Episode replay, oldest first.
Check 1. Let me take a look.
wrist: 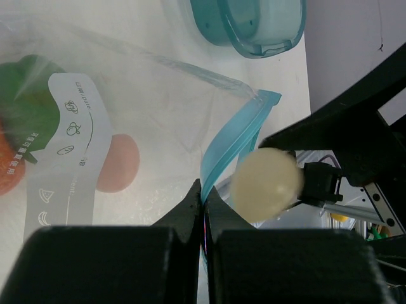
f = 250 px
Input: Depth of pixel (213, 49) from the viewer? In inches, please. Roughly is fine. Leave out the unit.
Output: 17
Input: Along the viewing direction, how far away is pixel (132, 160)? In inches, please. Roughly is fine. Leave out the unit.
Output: 13
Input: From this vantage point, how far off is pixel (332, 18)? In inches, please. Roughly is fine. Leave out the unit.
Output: 26
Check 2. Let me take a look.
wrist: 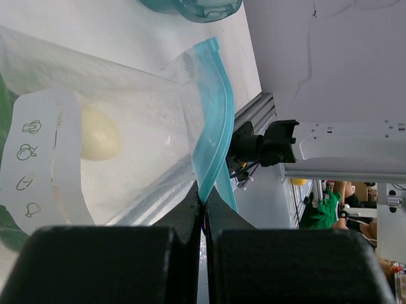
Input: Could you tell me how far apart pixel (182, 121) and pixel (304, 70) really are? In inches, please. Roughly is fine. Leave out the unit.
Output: 18
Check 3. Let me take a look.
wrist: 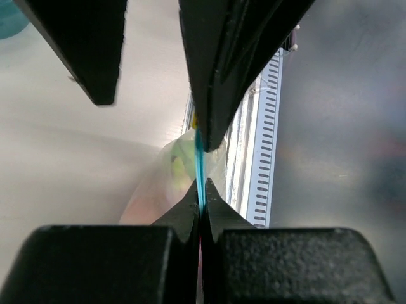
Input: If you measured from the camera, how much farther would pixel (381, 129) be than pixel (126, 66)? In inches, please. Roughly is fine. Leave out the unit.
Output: 5
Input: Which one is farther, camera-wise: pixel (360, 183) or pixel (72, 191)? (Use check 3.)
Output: pixel (360, 183)
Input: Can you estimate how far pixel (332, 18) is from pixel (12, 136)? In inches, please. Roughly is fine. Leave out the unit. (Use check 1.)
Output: 29
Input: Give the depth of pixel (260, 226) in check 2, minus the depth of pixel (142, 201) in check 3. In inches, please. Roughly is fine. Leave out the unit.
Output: 15
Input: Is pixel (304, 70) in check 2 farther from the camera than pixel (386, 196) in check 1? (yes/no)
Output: Yes
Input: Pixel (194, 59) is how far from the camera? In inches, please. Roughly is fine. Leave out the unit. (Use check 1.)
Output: 15
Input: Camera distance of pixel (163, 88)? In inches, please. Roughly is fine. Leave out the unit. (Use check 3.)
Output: 15
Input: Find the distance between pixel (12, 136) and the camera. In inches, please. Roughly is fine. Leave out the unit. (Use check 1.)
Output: 9
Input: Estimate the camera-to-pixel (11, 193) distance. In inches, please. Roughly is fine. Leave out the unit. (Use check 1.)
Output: 9
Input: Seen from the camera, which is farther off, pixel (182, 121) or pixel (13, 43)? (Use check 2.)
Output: pixel (182, 121)
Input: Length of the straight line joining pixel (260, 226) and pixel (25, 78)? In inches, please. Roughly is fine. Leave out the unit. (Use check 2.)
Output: 25
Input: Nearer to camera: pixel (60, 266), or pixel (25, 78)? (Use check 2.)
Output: pixel (60, 266)
